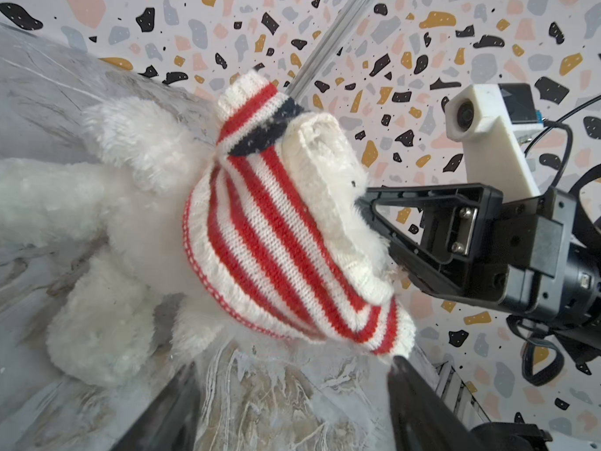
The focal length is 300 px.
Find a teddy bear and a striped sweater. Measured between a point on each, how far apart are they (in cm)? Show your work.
Teddy bear: at (233, 224), depth ≈ 14.9 cm
Striped sweater: at (291, 279), depth ≈ 14.6 cm
Gap in the image plane ≈ 3.9 cm
Depth gap = 14.9 − 14.6 = 0.3 cm
Total distance = √(gap in the image plane² + depth gap²) = √(3.9² + 0.3²) = 3.9 cm
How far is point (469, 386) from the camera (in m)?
0.632
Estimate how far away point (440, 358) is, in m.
0.658
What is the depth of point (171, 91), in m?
0.593
